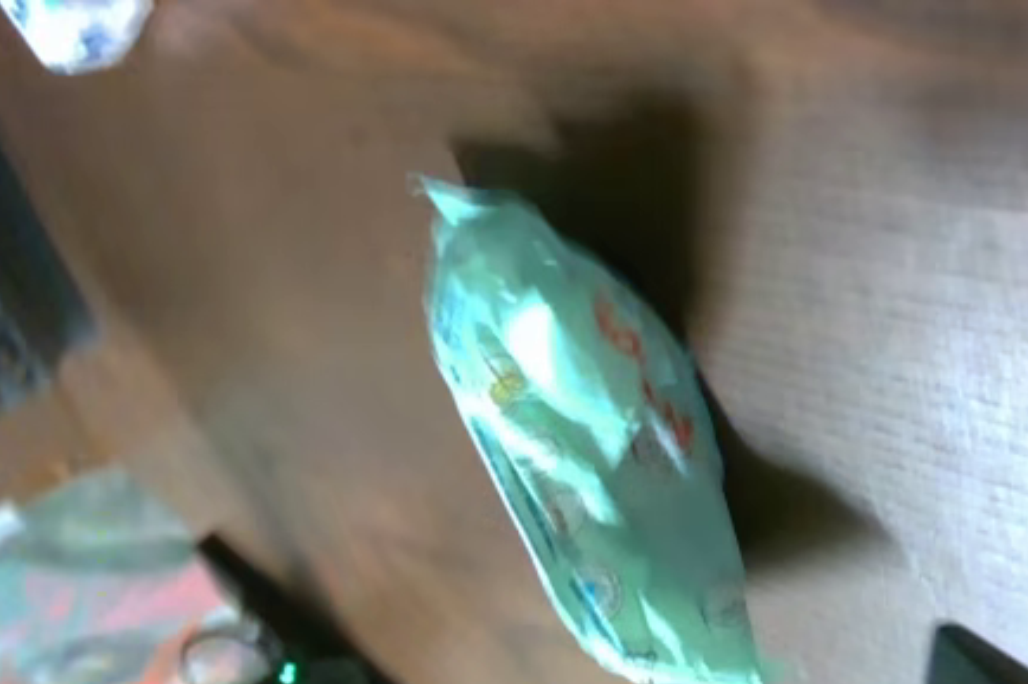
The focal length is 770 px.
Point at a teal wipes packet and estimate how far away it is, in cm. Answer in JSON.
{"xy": [567, 368], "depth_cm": 12.7}
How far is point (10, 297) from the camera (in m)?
0.487
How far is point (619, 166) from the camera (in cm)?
14.4
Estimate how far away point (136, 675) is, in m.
1.037
